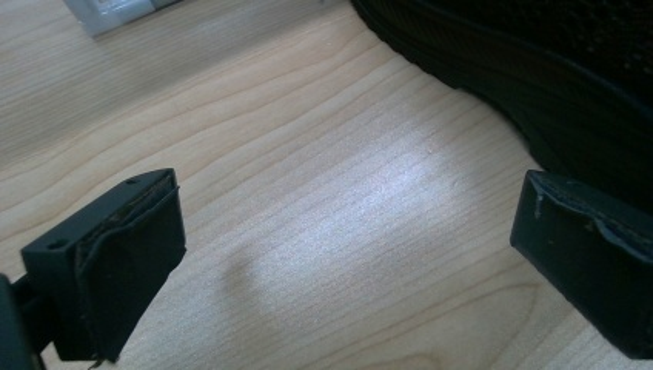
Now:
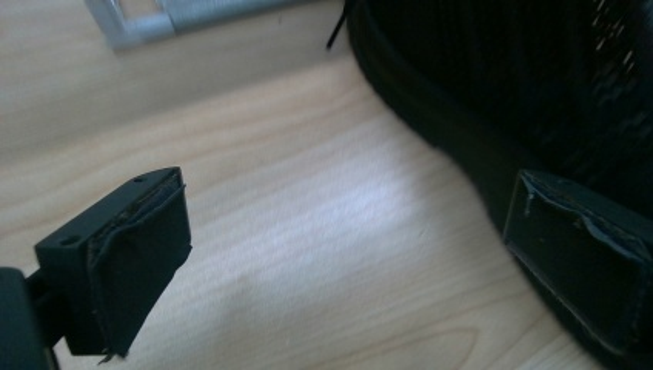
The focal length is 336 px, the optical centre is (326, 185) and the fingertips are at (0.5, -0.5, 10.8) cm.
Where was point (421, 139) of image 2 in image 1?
[437, 81]
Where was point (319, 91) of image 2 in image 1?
[317, 46]
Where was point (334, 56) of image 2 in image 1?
[329, 6]
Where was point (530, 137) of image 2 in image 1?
[580, 49]
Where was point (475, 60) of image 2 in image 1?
out of view
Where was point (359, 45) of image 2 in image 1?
out of view
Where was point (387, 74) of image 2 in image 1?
[390, 12]
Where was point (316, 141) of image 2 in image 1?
[320, 99]
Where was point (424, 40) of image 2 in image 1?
out of view
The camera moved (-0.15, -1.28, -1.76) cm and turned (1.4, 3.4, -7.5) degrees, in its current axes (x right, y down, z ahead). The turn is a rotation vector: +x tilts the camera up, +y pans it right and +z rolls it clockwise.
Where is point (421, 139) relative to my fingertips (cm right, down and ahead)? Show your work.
Same point in image 1: (437, 81)
Lens distortion: small
With the camera's turn undone = (437, 81) rotated by (-1.4, -3.4, 7.5) degrees = (426, 105)
Parallax in y = 105 - 139 = -34 px
Pixels from centre = 105 - 185 = -80 px
Depth = (focal length * move down - pixels from centre * move ahead) / parallax = (336 * (-1.28) - (-80) * (-1.76)) / (-34) = (-430.08 - 140.8) / (-34) = -570.88 / (-34) = 16.8 cm
Right of the camera = (x - centre x) * depth / focal length = (421 - 326) * 16.8 / 336 = 4.8 cm
Down from the camera = (y - centre y) * depth / focal length = (139 - 185) * 16.8 / 336 = -2.3 cm
From the fingertips = (right, down, depth) - fingertips = (4.8, -2.3, 16.8) - (0.5, -0.5, 10.8) = (4.3, -1.8, 6.0) cm
Would the fingertips close on that exact spot? no
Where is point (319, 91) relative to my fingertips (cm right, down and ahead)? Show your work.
Same point in image 1: (317, 46)
Lens distortion: small
With the camera's turn undone = (317, 46) rotated by (-1.4, -3.4, 7.5) degrees = (315, 54)
Parallax in y = 54 - 91 = -37 px
Pixels from centre = 54 - 185 = -131 px
Depth = (focal length * move down - pixels from centre * move ahead) / parallax = (336 * (-1.28) - (-131) * (-1.76)) / (-37) = (-430.08 - 230.56) / (-37) = -660.64 / (-37) = 17.9 cm
Right of the camera = (x - centre x) * depth / focal length = (319 - 326) * 17.9 / 336 = -0.4 cm
Down from the camera = (y - centre y) * depth / focal length = (91 - 185) * 17.9 / 336 = -5.0 cm
From the fingertips = (right, down, depth) - fingertips = (-0.4, -5.0, 17.9) - (0.5, -0.5, 10.8) = (-0.9, -4.5, 7.1) cm
Would the fingertips close on that exact spot? no
